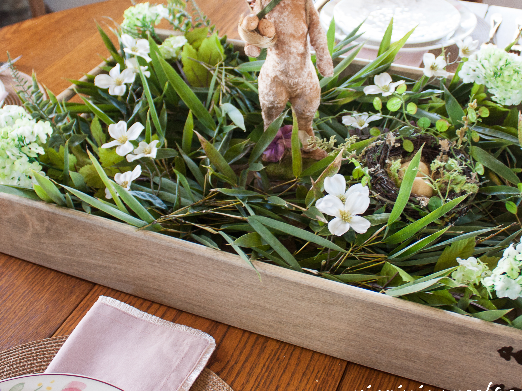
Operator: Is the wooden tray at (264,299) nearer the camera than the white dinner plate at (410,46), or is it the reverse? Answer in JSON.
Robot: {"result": "wooden tray"}
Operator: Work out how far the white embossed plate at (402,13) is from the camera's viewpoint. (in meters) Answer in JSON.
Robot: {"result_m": 1.255}
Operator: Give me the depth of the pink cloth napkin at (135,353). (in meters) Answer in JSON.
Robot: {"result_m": 0.754}
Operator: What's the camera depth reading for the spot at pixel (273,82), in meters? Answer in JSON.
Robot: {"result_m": 0.814}
